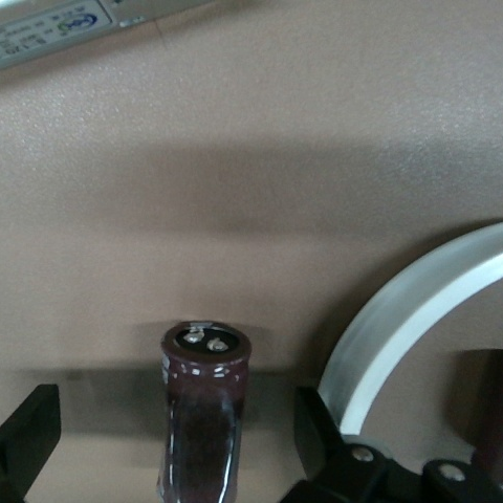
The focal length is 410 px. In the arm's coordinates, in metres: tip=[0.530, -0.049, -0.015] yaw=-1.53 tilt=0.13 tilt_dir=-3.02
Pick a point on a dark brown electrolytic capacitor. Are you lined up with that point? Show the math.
Dark brown electrolytic capacitor: at (206, 353)
Where the gripper would land: (176, 409)
Gap right in the picture ≈ 0.013 m
Gap up in the picture ≈ 0.039 m
Picture right, in the arm's axes = (cos(yaw), sin(yaw)) = (cos(-1.53), sin(-1.53)) = (0.041, -0.999)
Picture up, in the arm's axes = (-sin(yaw), cos(yaw)) = (0.999, 0.041)
Move = gap right × picture right + gap up × picture up = 0.013 × (0.041, -0.999) + 0.039 × (0.999, 0.041) = (0.039, -0.011) m
New position = tip + move = (0.530, -0.049) + (0.039, -0.011) = (0.569, -0.060) m
Distance to move = √(0.039² + (-0.011)²) = 0.041 m
Lined up (within 0.02 m)? 0.041 ≥ 0.02, so no
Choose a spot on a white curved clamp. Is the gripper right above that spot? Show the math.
White curved clamp: at (477, 259)
Where the gripper would land: (176, 409)
Gap right in the picture ≈ 0.095 m
Gap up in the picture ≈ 0.067 m
Picture right, in the arm's axes = (cos(yaw), sin(yaw)) = (cos(-1.53), sin(-1.53)) = (0.041, -0.999)
Picture up, in the arm's axes = (-sin(yaw), cos(yaw)) = (0.999, 0.041)
Move = gap right × picture right + gap up × picture up = 0.095 × (0.041, -0.999) + 0.067 × (0.999, 0.041) = (0.071, -0.092) m
New position = tip + move = (0.530, -0.049) + (0.071, -0.092) = (0.601, -0.141) m
Distance to move = √(0.071² + (-0.092)²) = 0.116 m
Lined up (within 0.02 m)? 0.116 ≥ 0.02, so no
